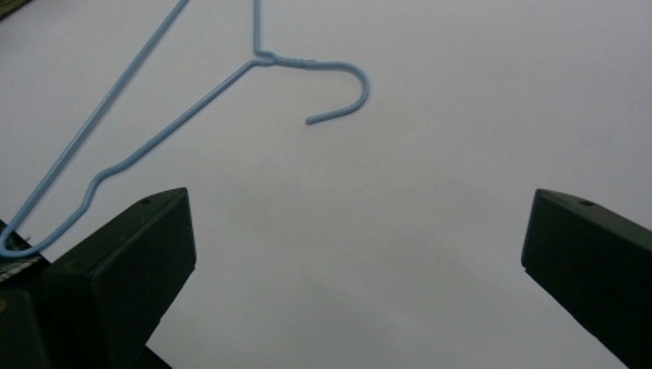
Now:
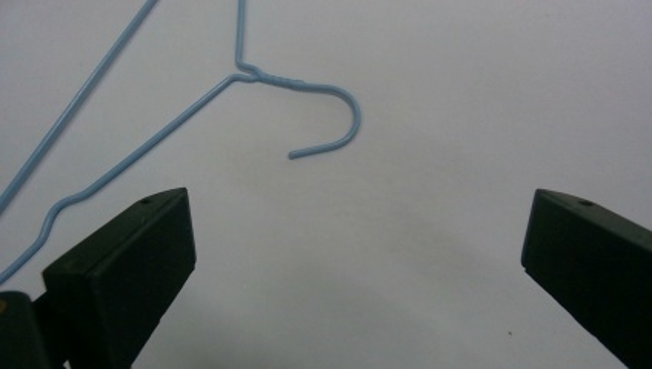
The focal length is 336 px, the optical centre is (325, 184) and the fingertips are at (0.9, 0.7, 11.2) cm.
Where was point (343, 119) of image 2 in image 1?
[353, 88]
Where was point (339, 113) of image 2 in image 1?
[349, 84]
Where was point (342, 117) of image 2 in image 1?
[352, 87]
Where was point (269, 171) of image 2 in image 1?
[288, 136]
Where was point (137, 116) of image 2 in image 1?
[168, 100]
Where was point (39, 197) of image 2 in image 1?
[82, 170]
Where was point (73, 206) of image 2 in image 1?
[112, 177]
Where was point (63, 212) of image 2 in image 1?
[104, 182]
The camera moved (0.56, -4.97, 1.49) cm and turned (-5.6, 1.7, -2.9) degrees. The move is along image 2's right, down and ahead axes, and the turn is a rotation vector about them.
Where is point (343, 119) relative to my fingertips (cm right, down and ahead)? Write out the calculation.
Match in image 1: (353, 88)
Lens distortion: small
With the camera's turn undone = (353, 88) rotated by (5.6, -1.7, 2.9) degrees = (350, 53)
Shift in y = 53 − 119 = -66 px
Pixels from centre = 53 − 184 = -131 px
Depth = (focal length × move down − pixels from centre × move ahead) / shift = (336 × (-4.97) − (-131) × 1.49) / (-66) = (-1669.92 − (-195.19)) / (-66) = -1474.73 / (-66) = 22.3 cm
Right of the camera = (x − centre x) × depth / focal length = (343 − 325) × 22.3 / 336 = 1.2 cm
Down from the camera = (y − centre y) × depth / focal length = (119 − 184) × 22.3 / 336 = -4.3 cm
From the fingertips = (right, down, depth) − fingertips = (1.2, -4.3, 22.3) − (0.9, 0.7, 11.2) = (0.3, -5.0, 11.1) cm
If I closed now, would that point be between the fingertips? no
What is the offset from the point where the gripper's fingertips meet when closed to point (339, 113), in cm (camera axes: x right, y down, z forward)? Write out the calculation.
Match in image 1: (349, 84)
Lens distortion: small
With the camera's turn undone = (349, 84) rotated by (5.6, -1.7, 2.9) degrees = (346, 48)
Shift in y = 48 − 113 = -65 px
Pixels from centre = 48 − 184 = -136 px
Depth = (focal length × move down − pixels from centre × move ahead) / shift = (336 × (-4.97) − (-136) × 1.49) / (-65) = (-1669.92 − (-202.64)) / (-65) = -1467.28 / (-65) = 22.6 cm
Right of the camera = (x − centre x) × depth / focal length = (339 − 325) × 22.6 / 336 = 0.9 cm
Down from the camera = (y − centre y) × depth / focal length = (113 − 184) × 22.6 / 336 = -4.8 cm
From the fingertips = (right, down, depth) − fingertips = (0.9, -4.8, 22.6) − (0.9, 0.7, 11.2) = (0.0, -5.5, 11.4) cm
If I closed now, would that point be between the fingertips? no
